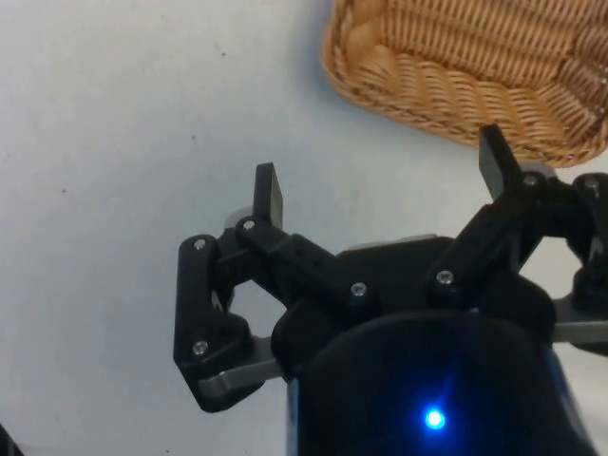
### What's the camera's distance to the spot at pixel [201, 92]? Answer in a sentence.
The camera is 0.409 m from the spot at pixel [201, 92].

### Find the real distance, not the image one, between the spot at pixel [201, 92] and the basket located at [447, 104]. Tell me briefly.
About 0.169 m.

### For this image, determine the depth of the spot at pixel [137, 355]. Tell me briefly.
Looks like 0.550 m.

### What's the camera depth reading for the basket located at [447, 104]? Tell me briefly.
Around 0.366 m.

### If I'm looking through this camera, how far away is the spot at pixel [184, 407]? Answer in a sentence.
It's roughly 0.589 m from the lens.

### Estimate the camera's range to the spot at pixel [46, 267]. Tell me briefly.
0.492 m from the camera.

